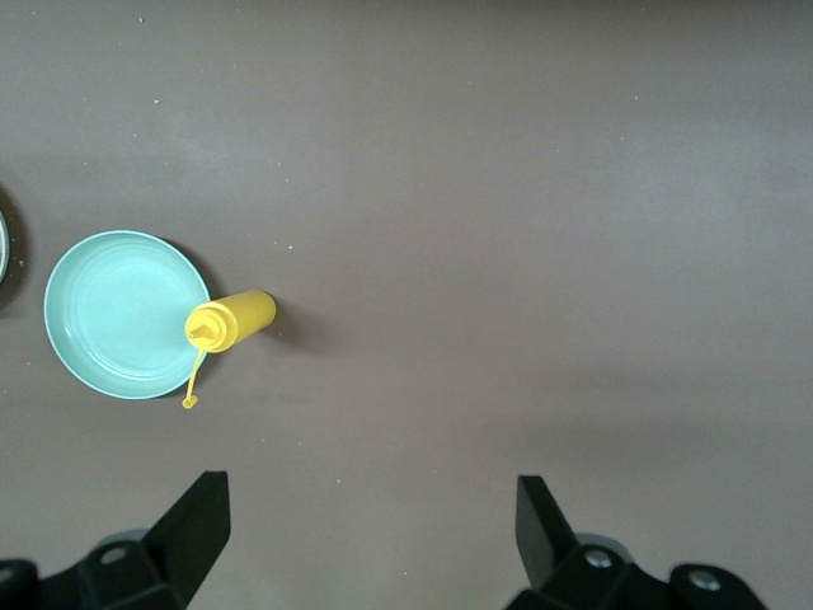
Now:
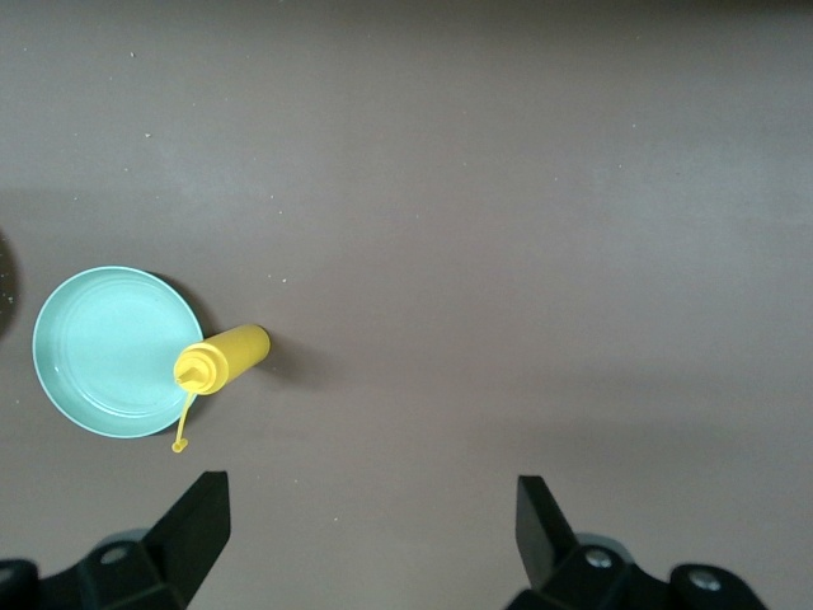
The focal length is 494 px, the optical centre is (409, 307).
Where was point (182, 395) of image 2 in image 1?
[190, 357]
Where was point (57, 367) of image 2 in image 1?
[68, 330]
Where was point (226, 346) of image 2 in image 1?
[235, 307]
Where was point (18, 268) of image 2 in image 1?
[29, 232]
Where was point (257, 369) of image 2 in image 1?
[263, 333]
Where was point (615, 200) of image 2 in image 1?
[616, 171]
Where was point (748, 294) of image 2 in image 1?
[744, 266]
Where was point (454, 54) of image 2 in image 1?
[460, 23]
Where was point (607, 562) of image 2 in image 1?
on the gripper
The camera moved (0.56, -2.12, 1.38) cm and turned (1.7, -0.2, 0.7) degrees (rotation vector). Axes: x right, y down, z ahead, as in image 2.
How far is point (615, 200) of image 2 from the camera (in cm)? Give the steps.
Match in image 1: (616, 171)
Lens distortion: small
With the camera's turn undone = (616, 171) rotated by (-1.7, 0.2, -0.7) degrees = (615, 184)
Disparity in y = 184 - 200 = -16 px
Pixels from centre = 184 - 307 = -123 px
Depth = (focal length · move down - pixels from centre · move ahead) / disparity = (494 · (-2.12) - (-123) · 1.38) / (-16) = (-1047.28 - (-169.74)) / (-16) = -877.54 / (-16) = 54.8 cm
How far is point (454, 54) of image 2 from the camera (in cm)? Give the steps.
Match in image 1: (460, 23)
Lens distortion: small
With the camera's turn undone = (460, 23) rotated by (-1.7, 0.2, -0.7) degrees = (458, 41)
Disparity in y = 41 - 54 = -13 px
Pixels from centre = 41 - 307 = -266 px
Depth = (focal length · move down - pixels from centre · move ahead) / disparity = (494 · (-2.12) - (-266) · 1.38) / (-13) = (-1047.28 - (-367.08)) / (-13) = -680.2 / (-13) = 52.3 cm
